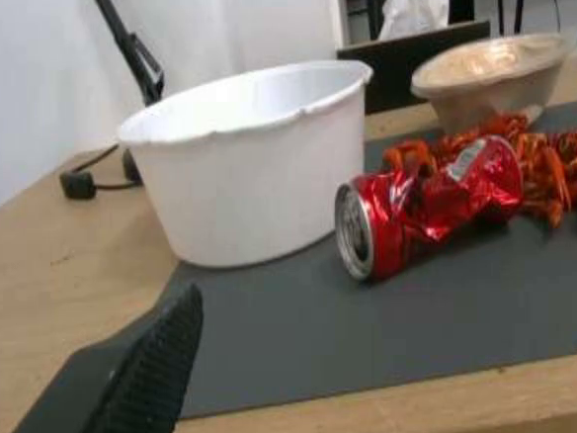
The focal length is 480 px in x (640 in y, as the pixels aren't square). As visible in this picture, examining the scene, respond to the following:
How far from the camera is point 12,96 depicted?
2.901 ft

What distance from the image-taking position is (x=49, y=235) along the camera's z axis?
573 mm

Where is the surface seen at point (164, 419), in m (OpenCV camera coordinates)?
(-0.025, 0.031, 0.101)

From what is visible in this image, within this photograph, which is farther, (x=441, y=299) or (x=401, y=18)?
(x=401, y=18)

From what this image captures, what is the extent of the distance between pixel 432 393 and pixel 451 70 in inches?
15.61

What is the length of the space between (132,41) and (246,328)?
497 millimetres

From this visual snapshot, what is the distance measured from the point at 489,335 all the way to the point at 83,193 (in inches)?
21.89

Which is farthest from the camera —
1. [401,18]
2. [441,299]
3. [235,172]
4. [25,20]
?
[25,20]

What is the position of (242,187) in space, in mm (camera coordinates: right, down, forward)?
(-32, -16, 358)

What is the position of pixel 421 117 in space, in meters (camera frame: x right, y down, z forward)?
(0.183, -0.102, 0.642)

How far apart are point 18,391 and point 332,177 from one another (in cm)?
24.1

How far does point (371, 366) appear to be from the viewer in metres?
0.255

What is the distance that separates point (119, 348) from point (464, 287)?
24.5cm

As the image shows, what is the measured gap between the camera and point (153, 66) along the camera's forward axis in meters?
0.702

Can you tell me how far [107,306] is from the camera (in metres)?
0.400

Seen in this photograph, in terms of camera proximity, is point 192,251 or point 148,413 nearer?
point 148,413

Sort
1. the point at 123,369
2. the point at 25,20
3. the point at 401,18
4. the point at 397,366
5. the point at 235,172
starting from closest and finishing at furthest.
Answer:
the point at 123,369 → the point at 397,366 → the point at 235,172 → the point at 401,18 → the point at 25,20

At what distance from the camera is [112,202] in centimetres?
62.3

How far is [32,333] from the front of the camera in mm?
394

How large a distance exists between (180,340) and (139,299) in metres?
0.305

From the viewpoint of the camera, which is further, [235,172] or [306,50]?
[306,50]

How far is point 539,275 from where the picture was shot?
28.1 centimetres

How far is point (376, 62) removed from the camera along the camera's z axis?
27.29 inches
